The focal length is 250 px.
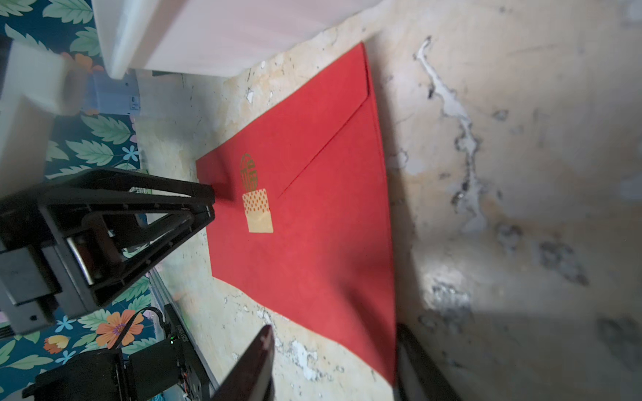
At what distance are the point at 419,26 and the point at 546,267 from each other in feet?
0.24

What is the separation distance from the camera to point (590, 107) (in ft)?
0.17

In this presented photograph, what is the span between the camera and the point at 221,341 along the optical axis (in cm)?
25.6

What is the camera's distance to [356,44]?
0.304ft

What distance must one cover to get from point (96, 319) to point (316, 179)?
29.51 inches

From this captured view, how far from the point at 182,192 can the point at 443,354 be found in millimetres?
199

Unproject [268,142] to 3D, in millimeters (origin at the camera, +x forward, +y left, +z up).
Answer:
(140, 29, 31)

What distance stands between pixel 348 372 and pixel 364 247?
0.211ft

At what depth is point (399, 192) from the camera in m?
0.09

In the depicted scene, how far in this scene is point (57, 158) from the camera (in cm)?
50.4

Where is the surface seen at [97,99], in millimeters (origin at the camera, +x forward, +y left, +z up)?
(396, 356, 149)

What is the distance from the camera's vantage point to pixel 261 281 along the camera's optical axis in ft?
0.55

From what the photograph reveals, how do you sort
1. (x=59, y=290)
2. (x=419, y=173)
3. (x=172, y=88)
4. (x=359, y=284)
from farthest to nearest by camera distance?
1. (x=172, y=88)
2. (x=59, y=290)
3. (x=359, y=284)
4. (x=419, y=173)

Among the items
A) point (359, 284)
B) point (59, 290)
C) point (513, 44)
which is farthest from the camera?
point (59, 290)

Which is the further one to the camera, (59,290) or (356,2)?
(59,290)

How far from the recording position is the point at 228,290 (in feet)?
0.72

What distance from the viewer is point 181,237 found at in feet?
0.53

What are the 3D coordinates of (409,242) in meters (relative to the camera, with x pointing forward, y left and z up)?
(0.087, -0.032, -0.014)

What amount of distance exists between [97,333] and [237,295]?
630 mm

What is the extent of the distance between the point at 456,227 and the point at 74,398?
0.45m

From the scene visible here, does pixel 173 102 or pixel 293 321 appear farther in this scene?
pixel 173 102

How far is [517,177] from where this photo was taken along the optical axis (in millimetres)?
63

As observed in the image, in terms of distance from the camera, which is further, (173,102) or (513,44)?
(173,102)
